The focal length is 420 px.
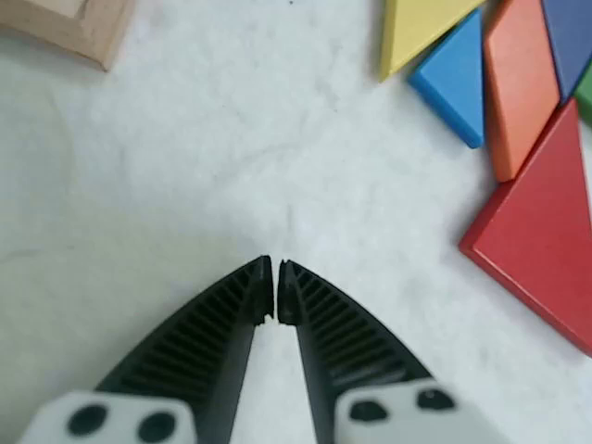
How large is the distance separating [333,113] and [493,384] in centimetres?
10.6

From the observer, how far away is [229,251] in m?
0.13

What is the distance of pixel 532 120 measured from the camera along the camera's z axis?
14.5 centimetres

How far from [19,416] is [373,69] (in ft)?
0.50

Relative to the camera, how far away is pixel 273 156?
0.438 ft

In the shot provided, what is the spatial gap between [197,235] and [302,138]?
4.5 centimetres

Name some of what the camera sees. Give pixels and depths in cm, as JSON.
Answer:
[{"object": "blue triangle", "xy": [455, 78], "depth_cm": 13.8}]

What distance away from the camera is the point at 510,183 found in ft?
0.47

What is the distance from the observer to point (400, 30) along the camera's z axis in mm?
134

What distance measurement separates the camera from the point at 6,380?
0.12m

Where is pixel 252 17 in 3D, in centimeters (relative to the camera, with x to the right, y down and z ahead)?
(-1.4, -6.6, 13.5)

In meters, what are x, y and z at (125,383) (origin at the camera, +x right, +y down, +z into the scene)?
(-0.034, 0.032, 0.085)

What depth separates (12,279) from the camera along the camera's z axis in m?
0.12

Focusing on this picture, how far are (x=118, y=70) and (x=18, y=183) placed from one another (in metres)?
0.04

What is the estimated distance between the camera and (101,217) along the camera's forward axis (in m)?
0.13
